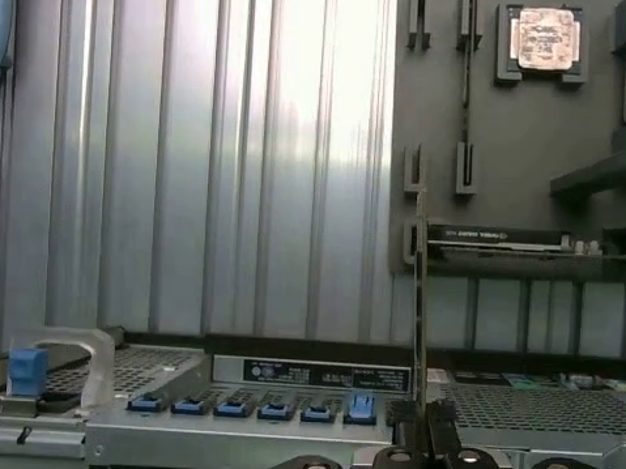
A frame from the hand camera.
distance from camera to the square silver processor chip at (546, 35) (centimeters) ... 36.3
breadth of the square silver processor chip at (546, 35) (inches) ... 1.7
